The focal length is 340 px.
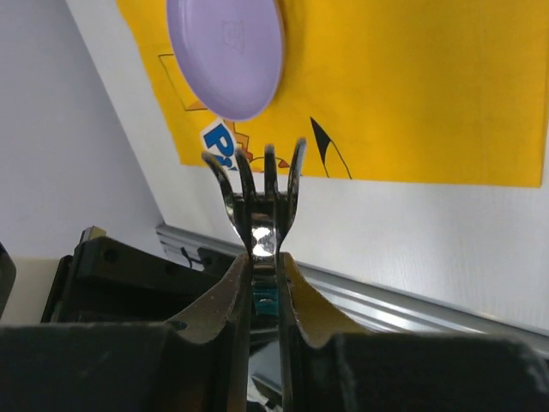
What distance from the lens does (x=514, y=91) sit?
0.26 m

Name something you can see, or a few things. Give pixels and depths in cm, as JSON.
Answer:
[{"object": "yellow mat", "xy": [412, 95], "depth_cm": 30.6}, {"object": "lilac plate", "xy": [215, 69], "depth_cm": 45.6}]

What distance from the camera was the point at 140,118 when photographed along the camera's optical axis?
2.221 ft

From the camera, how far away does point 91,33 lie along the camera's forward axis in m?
0.64

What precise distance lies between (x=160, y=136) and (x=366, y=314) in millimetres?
494

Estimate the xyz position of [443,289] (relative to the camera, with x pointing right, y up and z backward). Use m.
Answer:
(0.198, -0.095, -0.392)

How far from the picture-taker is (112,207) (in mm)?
840

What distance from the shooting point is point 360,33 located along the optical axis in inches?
12.18

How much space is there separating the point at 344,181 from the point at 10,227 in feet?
2.31

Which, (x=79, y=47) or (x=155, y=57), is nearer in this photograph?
(x=155, y=57)

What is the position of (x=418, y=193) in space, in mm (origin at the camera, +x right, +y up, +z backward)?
(151, 16, -352)

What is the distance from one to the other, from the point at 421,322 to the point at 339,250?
14.0cm

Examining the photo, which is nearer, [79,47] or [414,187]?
[414,187]

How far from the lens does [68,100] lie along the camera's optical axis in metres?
0.74

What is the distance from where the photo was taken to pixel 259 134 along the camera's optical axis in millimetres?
466

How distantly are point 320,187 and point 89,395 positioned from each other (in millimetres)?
421

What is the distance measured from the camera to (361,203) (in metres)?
0.41

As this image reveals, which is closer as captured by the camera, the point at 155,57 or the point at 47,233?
the point at 155,57
